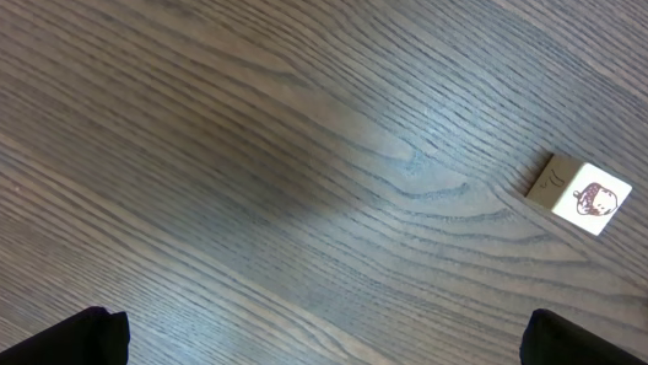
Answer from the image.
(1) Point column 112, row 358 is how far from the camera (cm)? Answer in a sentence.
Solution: It's about 9.0 cm away.
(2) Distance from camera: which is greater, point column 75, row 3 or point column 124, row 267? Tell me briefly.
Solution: point column 124, row 267
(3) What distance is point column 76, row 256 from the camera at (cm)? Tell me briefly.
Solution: 24.4 cm or so.
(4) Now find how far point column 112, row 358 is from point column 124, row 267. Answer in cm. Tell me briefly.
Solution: Straight line: 17.4 cm.
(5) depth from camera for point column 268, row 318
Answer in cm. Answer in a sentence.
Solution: The camera is 25.6 cm from point column 268, row 318.
